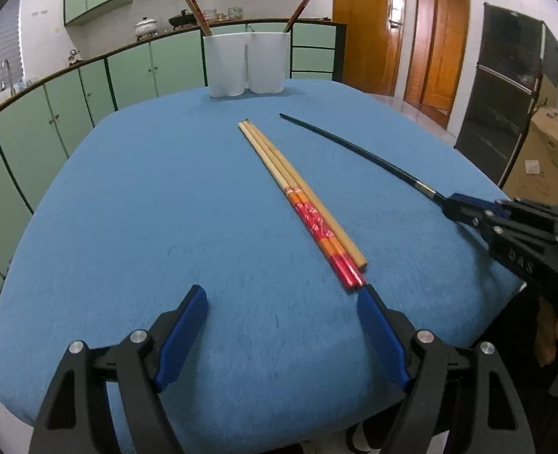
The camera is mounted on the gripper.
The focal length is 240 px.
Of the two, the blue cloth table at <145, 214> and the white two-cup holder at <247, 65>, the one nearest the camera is the blue cloth table.
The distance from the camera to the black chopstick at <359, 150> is 22.9 centimetres.
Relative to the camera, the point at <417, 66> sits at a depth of 199.3 centimetres.
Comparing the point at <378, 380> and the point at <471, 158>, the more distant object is the point at <471, 158>.
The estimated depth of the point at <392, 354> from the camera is 7.0 centimetres.
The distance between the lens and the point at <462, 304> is 11.2 centimetres.
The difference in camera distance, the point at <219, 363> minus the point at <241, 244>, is -5.0 centimetres.
